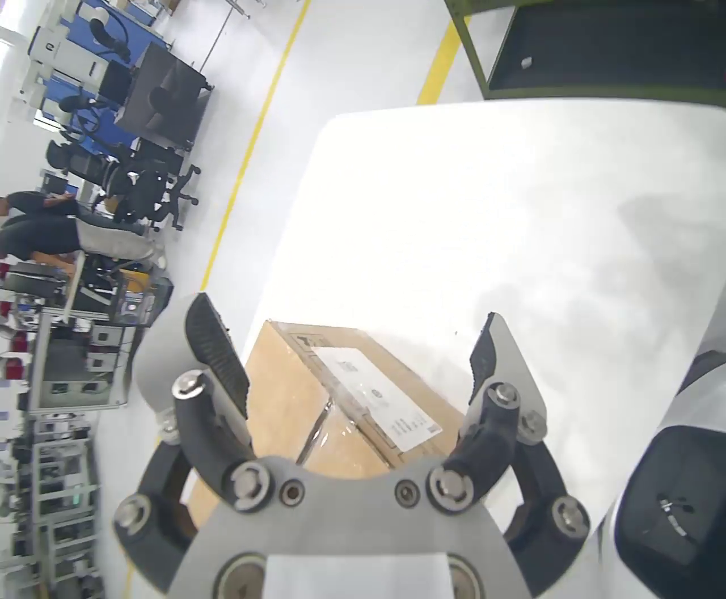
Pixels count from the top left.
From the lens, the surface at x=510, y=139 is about 0.310 meters away.
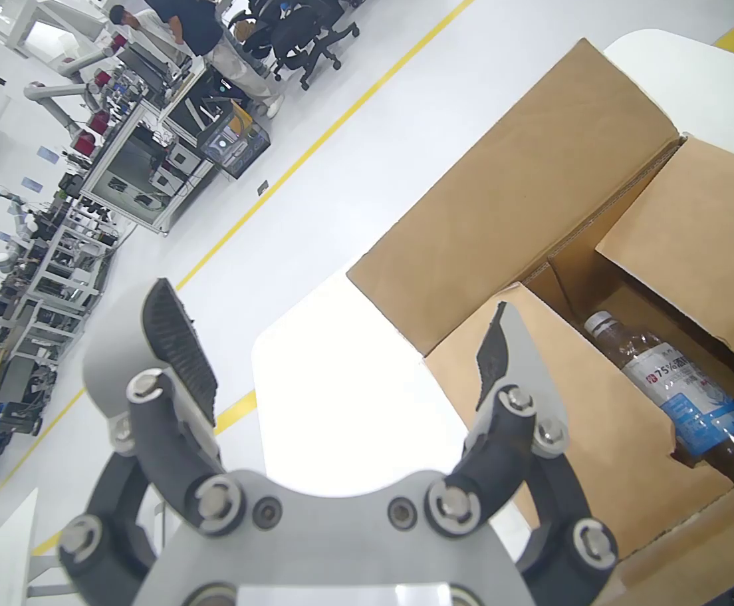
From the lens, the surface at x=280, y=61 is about 2.431 meters away.
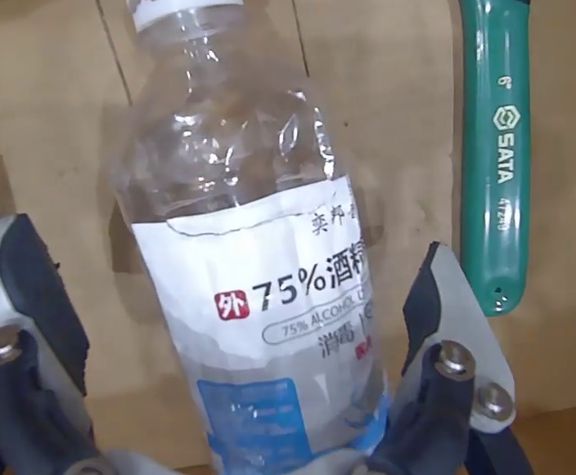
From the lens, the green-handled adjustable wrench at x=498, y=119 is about 0.131 meters away.
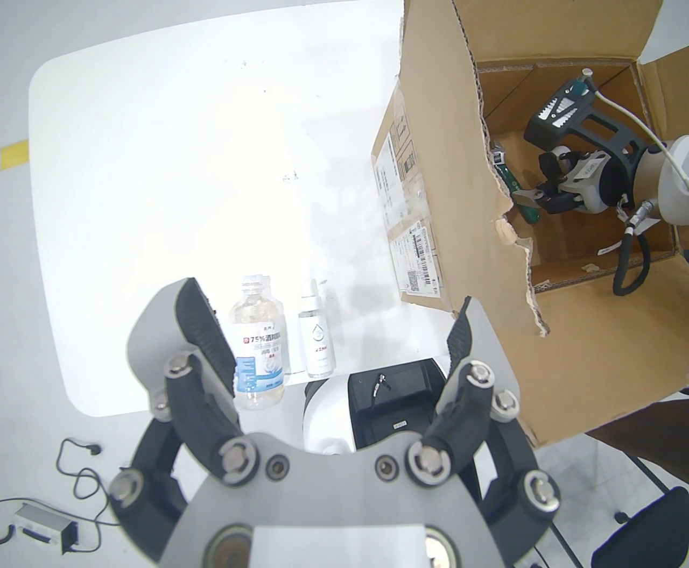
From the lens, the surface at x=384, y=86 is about 0.398 meters away.
